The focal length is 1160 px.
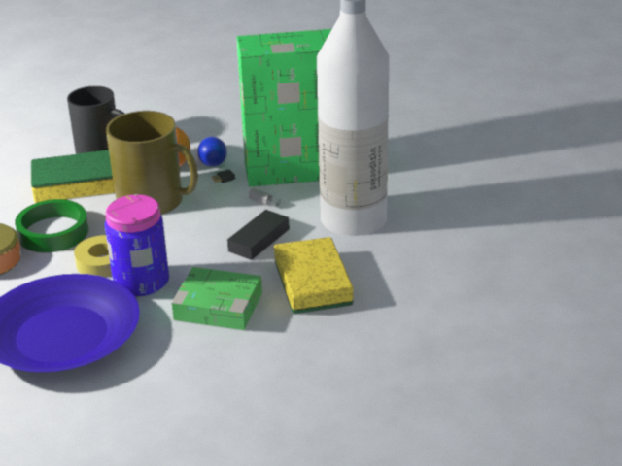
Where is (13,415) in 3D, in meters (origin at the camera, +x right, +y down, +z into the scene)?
(-0.317, 0.194, 1.240)

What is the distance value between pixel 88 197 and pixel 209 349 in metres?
0.386

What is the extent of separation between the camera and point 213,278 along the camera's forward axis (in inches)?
54.85

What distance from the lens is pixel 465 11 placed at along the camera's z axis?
211.5 centimetres

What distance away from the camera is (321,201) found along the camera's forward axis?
4.992 feet

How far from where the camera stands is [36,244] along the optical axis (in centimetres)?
148.9

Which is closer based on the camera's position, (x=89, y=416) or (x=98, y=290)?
(x=89, y=416)

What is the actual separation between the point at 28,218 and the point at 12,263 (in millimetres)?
101

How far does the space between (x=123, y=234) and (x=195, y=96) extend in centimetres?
54.2

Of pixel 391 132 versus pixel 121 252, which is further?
pixel 391 132

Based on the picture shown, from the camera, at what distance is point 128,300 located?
1.370 meters

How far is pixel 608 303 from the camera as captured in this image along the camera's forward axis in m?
1.379

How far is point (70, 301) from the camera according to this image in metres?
1.395

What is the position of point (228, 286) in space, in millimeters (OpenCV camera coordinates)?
(-97, 64, 1378)

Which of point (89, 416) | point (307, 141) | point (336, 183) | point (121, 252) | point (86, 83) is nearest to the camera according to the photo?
point (89, 416)

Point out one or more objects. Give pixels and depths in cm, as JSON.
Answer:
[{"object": "block", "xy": [258, 234], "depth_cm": 148.4}, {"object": "sponge", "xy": [313, 275], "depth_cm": 139.5}]

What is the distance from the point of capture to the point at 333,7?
2.144 m

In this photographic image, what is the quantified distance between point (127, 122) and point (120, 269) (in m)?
0.267
